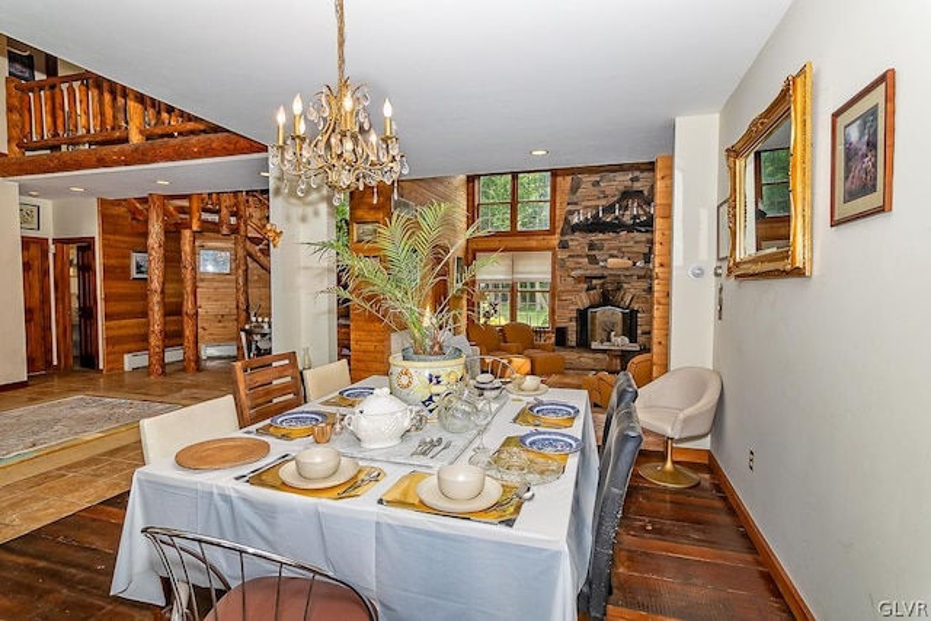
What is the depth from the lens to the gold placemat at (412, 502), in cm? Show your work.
Edges: (388, 489), (521, 508)
Actual size parallel to the image plane: about 34.8 cm
Size in the image = sqrt((521 - 388)^2 + (508 - 489)^2) = 134 px
Focal length: about 490 px
Distance = focal length * actual size / size in the image = 490 * 34.8 / 134 = 127.3 cm
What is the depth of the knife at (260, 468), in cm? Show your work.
Edges: (237, 480), (291, 455)
Actual size parallel to the image plane: about 18.8 cm
Size in the image = sqrt((291 - 237)^2 + (480 - 455)^2) = 60 px
Distance = focal length * actual size / size in the image = 490 * 18.8 / 60 = 153.5 cm
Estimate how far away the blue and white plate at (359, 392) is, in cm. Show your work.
Edges: (338, 392), (373, 392)
Actual size parallel to the image plane: about 17.9 cm
Size in the image = 373 - 338 = 35 px
Distance = focal length * actual size / size in the image = 490 * 17.9 / 35 = 250.6 cm
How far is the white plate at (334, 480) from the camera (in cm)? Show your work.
Edges: (278, 474), (359, 468)
Actual size parallel to the image plane: about 23.9 cm
Size in the image = sqrt((359 - 278)^2 + (474 - 468)^2) = 81 px
Distance = focal length * actual size / size in the image = 490 * 23.9 / 81 = 144.6 cm
